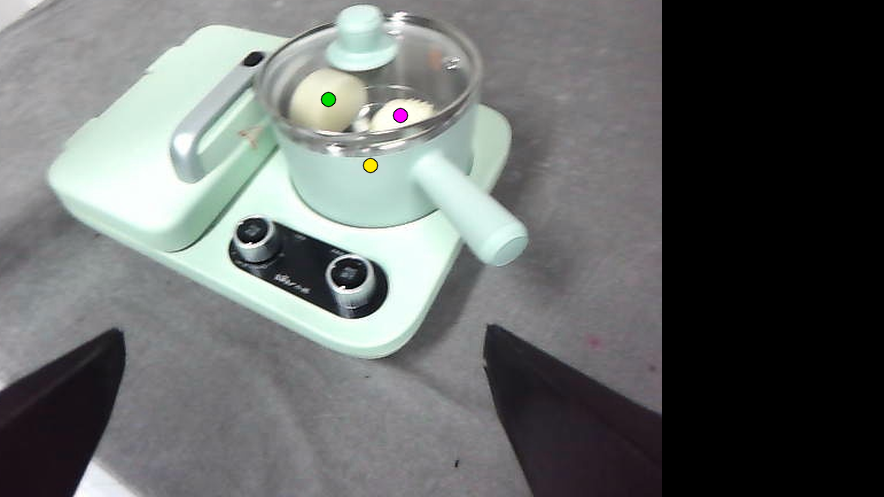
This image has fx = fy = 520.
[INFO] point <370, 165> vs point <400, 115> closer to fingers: point <370, 165>
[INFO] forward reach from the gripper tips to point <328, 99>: 11.9 inches
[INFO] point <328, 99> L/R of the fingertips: right
